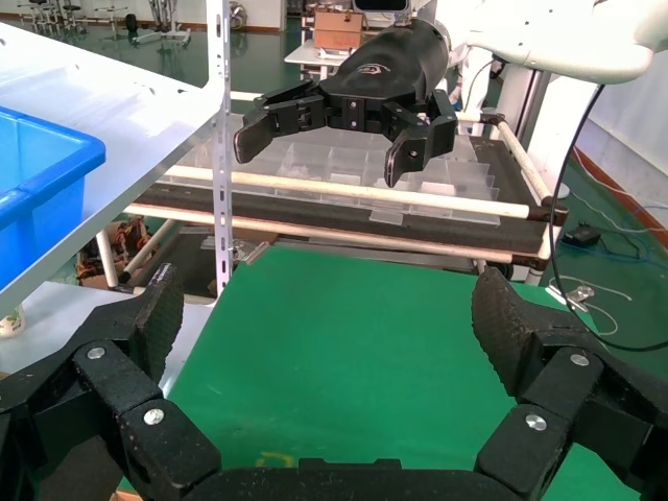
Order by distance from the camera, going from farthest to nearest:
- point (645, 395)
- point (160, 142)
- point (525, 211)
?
point (525, 211)
point (160, 142)
point (645, 395)

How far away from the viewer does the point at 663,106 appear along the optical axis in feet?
9.42

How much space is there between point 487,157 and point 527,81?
0.68 meters

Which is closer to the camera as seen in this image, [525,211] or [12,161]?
[12,161]

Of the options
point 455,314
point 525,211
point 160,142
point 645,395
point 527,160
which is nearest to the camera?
point 645,395

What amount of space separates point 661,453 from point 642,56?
0.56 m

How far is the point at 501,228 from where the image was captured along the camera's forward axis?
40.65 inches

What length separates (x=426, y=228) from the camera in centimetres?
102.5

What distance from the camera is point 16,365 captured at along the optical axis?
68.9cm

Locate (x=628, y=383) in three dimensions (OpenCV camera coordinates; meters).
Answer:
(0.067, 0.030, 0.107)

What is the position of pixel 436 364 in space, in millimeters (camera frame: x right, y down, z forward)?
(143, 161, 646)

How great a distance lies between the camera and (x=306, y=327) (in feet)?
2.24

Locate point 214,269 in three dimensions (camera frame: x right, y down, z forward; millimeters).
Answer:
(-391, 63, 1462)

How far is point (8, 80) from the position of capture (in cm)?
55.8

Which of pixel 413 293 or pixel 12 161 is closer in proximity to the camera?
pixel 12 161

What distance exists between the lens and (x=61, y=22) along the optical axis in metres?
4.68

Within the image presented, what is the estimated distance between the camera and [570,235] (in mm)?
2707

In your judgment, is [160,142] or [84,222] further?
[160,142]

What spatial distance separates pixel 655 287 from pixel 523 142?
4.100 feet

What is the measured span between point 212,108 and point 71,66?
188mm

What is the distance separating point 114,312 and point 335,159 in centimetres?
109.9

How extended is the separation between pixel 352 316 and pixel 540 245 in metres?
0.52

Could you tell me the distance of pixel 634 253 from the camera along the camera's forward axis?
8.818 feet
